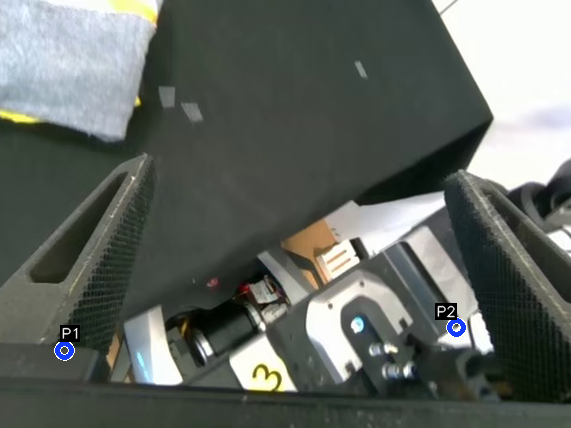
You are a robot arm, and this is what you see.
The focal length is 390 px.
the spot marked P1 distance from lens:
60 mm
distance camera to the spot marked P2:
548 mm
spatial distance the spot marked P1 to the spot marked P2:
575 mm
